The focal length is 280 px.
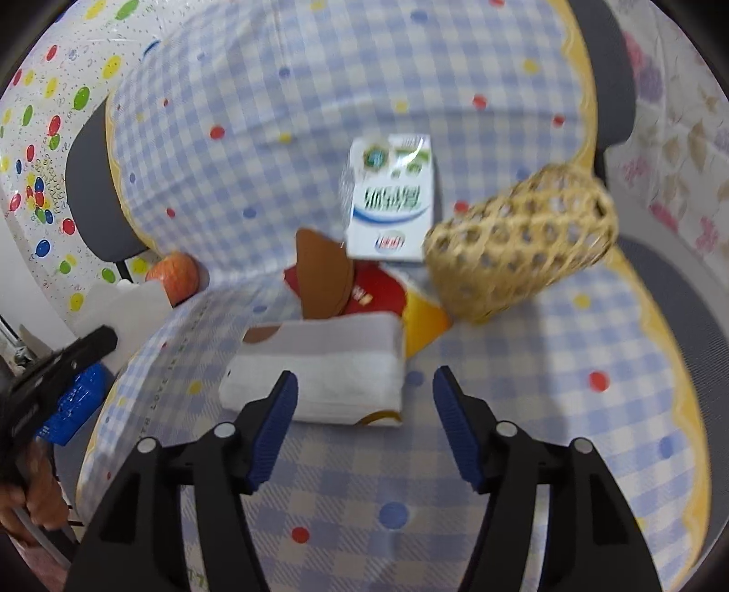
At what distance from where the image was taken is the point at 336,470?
0.132m

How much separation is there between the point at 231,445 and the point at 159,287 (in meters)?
0.175

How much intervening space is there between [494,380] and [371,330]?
0.080m

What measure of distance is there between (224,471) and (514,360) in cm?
16.3

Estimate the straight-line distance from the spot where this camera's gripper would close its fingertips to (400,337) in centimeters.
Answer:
4.7

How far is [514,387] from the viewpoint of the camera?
0.144 metres

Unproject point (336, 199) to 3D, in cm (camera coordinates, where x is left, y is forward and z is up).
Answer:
(2.7, 27.1, 11.0)

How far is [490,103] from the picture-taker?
18.0cm

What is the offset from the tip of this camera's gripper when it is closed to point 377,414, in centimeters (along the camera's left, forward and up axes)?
(-0.6, 0.7, -1.8)

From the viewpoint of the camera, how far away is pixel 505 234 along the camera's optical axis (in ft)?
0.470

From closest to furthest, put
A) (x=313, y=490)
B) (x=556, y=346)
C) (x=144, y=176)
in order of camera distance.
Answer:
(x=313, y=490)
(x=556, y=346)
(x=144, y=176)

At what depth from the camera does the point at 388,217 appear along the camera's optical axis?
20.9 centimetres

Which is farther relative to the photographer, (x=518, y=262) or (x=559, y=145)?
(x=559, y=145)

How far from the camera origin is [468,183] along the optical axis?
24.4cm

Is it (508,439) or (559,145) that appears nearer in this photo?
(508,439)

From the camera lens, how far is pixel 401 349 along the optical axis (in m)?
0.161

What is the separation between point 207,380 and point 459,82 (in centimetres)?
32.5

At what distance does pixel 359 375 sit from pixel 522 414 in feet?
0.312

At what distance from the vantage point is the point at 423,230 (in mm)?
202

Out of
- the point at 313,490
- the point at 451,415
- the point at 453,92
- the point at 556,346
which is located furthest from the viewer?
the point at 453,92

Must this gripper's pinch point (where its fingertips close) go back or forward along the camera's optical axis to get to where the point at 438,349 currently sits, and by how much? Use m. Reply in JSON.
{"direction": "forward", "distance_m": 0.047}

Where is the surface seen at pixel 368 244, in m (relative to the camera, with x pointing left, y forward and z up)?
(-0.004, 0.210, 0.048)

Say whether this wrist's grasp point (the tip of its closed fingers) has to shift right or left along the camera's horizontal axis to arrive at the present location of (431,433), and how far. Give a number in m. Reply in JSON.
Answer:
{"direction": "right", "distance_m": 0.036}

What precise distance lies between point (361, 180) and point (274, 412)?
19.1 centimetres

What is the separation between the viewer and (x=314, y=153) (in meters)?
0.235

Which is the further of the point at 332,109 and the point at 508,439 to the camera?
the point at 332,109

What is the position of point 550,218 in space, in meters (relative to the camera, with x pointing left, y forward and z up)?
(-0.114, 0.138, 0.054)
